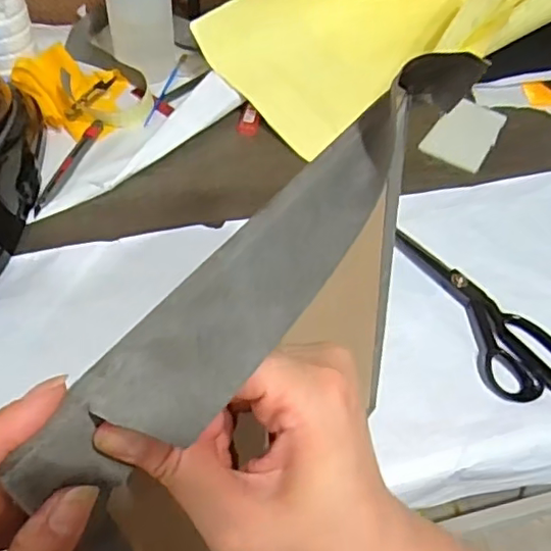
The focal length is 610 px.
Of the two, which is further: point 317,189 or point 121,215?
point 121,215

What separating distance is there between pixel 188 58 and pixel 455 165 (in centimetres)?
37.2

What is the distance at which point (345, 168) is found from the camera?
0.266 m

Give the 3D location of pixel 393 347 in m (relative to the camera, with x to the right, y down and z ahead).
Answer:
(0.104, 0.064, 0.546)

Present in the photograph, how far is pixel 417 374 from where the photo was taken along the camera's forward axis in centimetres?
53.6

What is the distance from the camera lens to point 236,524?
0.203m

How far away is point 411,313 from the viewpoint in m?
0.566

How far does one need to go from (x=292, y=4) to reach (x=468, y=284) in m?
0.432

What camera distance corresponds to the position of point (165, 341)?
208 mm

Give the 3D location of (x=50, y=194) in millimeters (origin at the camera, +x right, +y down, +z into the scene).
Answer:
(-243, -87, 646)

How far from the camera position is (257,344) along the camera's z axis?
210mm

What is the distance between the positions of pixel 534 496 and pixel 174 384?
112.3 cm

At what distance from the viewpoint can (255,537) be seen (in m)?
0.203

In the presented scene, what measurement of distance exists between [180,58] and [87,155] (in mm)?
216

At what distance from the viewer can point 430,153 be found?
72.8 centimetres

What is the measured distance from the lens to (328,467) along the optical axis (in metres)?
0.203

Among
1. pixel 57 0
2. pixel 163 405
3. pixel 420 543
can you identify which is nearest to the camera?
pixel 163 405

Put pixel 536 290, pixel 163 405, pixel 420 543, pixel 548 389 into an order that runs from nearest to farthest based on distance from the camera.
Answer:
pixel 163 405 → pixel 420 543 → pixel 548 389 → pixel 536 290

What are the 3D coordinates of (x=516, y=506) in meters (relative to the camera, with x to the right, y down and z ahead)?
(0.442, 0.425, 1.137)

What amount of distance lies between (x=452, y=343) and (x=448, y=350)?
1.0cm

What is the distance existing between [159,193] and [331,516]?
0.514m

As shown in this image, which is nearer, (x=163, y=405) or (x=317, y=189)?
(x=163, y=405)

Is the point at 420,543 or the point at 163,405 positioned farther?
the point at 420,543
